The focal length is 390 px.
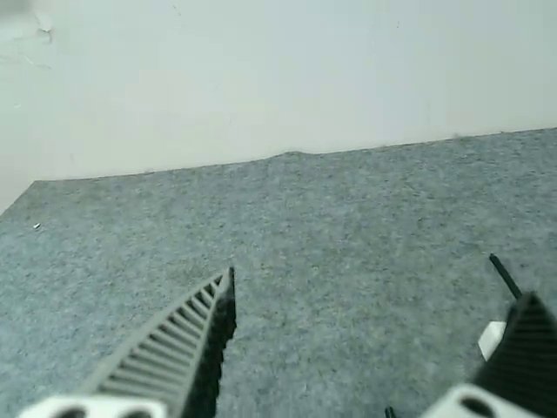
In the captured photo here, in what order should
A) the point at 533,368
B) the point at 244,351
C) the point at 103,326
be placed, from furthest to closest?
the point at 103,326, the point at 244,351, the point at 533,368

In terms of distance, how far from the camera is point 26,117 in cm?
49.2

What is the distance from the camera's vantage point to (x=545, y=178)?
0.362 metres

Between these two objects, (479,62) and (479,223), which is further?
(479,62)

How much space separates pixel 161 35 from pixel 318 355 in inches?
13.84

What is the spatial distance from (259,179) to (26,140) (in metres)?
0.325

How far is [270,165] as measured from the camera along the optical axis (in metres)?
0.448

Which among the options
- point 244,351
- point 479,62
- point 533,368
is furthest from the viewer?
point 479,62

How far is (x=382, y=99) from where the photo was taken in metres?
0.424

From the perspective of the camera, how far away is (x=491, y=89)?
0.403 m

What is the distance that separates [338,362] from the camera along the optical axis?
0.794 ft

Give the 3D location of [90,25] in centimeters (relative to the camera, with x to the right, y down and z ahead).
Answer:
(-19.6, -19.4, 41.5)

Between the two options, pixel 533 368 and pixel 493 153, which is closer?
pixel 533 368

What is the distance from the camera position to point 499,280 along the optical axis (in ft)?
0.900

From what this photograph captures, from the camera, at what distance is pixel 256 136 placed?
468 millimetres

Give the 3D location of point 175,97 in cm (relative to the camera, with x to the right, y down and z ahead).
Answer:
(-11.6, -13.0, 45.2)

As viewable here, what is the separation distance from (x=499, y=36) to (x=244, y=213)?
0.968 feet

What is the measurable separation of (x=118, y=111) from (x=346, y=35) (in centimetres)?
27.7

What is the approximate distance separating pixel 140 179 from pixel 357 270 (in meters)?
0.288

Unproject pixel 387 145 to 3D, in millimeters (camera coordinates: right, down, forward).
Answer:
(129, -74, 453)

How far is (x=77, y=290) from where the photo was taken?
330mm

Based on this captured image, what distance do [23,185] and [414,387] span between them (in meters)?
0.567

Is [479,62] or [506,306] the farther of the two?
[479,62]
